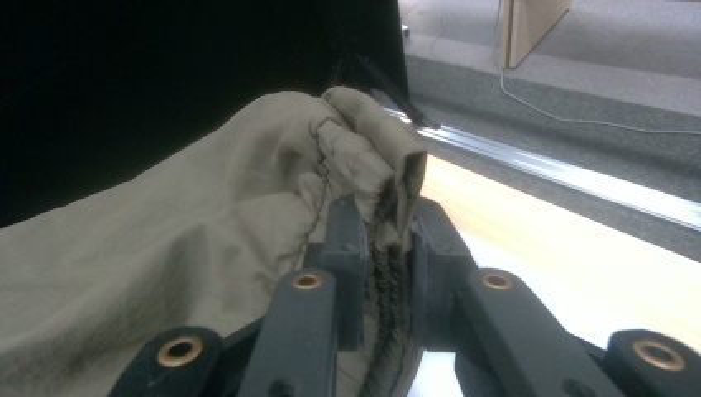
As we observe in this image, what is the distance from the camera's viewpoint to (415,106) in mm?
1487

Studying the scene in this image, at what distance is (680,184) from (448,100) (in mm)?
856

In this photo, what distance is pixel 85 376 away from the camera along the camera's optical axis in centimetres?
15.9

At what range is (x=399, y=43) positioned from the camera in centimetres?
129.0

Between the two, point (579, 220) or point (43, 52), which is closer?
point (579, 220)

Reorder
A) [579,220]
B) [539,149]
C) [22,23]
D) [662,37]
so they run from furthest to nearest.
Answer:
1. [662,37]
2. [539,149]
3. [22,23]
4. [579,220]

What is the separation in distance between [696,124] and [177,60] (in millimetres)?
1658

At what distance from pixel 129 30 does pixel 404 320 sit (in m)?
1.103

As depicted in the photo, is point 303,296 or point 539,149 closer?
point 303,296

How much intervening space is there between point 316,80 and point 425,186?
3.569ft

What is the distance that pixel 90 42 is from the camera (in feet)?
2.818

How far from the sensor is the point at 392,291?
8.4 cm

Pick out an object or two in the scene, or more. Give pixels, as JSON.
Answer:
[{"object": "cloth", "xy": [205, 248]}]

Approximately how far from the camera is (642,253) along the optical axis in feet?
1.177

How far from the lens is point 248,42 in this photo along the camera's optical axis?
116.3 cm

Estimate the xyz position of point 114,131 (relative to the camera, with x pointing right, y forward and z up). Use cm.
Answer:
(-64.5, 97.9, 18.4)

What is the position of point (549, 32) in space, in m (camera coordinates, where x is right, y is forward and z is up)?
(0.954, 1.704, 0.794)

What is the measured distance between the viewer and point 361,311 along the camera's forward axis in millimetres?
75
